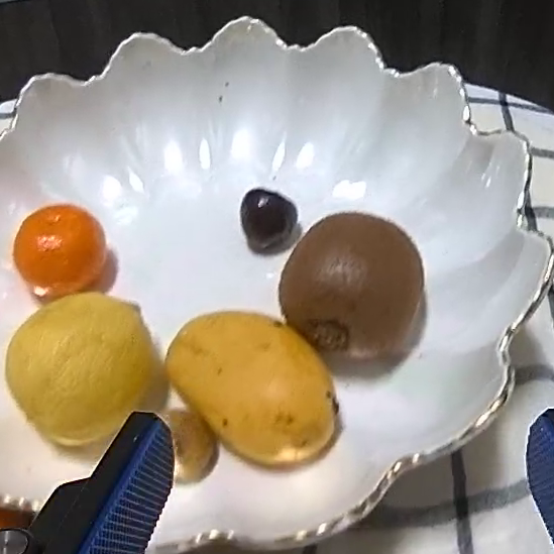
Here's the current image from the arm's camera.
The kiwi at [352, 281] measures 0.055 m across.
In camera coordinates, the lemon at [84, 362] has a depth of 0.208 m.
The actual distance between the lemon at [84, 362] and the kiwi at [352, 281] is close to 0.104 m.
